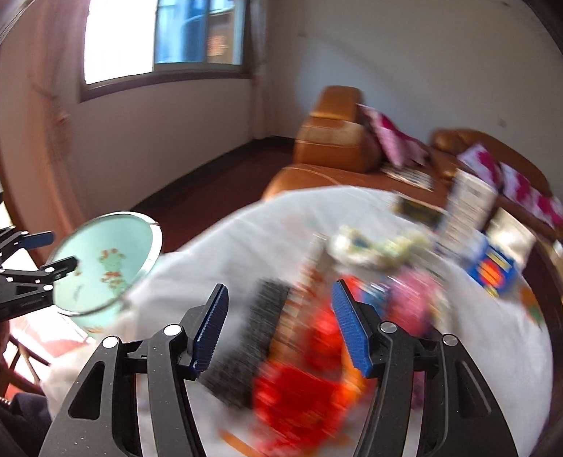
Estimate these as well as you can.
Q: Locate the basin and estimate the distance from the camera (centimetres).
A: [98, 267], 33 centimeters
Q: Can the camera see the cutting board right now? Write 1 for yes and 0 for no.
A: 0
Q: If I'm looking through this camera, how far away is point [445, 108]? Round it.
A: Around 174 centimeters
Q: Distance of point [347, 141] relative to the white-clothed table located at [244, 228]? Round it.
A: Around 100 centimeters
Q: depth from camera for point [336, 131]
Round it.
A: Around 111 centimeters
